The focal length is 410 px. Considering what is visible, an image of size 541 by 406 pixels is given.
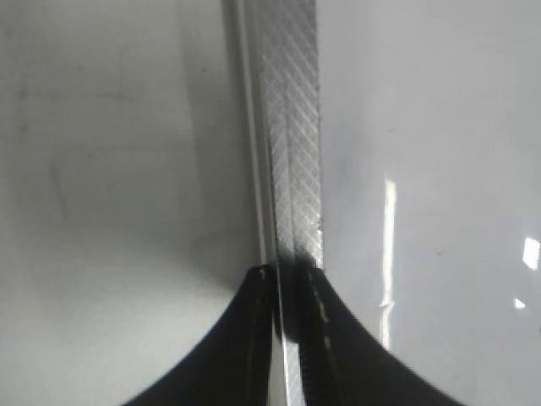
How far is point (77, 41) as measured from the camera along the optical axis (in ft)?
0.290

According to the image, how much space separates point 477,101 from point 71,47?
0.363ft

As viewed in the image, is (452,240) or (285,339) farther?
(452,240)

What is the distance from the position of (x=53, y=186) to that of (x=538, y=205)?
0.503 ft

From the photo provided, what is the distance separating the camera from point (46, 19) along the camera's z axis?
0.085 meters

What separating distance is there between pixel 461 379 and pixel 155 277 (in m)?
0.130

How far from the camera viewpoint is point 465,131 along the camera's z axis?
0.128 m

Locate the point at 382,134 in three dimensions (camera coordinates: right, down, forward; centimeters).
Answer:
(3.2, -1.5, 11.8)

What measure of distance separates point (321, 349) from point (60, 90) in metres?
0.076

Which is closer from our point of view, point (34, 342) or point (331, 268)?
point (34, 342)

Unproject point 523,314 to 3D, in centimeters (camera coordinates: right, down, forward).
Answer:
(9.9, 4.9, 16.4)

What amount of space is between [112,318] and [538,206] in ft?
0.474

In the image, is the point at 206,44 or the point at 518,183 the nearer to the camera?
the point at 206,44

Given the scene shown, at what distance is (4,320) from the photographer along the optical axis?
0.333 ft

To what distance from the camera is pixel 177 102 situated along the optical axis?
9.9 cm

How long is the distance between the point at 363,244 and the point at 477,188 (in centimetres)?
4.3

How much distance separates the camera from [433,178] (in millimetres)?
129

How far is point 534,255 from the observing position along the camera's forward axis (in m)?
0.154

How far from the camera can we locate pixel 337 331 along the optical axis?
0.085 m

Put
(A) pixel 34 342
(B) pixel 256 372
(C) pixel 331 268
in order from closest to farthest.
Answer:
(B) pixel 256 372
(A) pixel 34 342
(C) pixel 331 268

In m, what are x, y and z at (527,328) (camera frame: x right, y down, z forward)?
(0.103, 0.056, 0.168)

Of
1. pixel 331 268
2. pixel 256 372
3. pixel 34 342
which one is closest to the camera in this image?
pixel 256 372

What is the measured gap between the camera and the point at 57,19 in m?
0.085
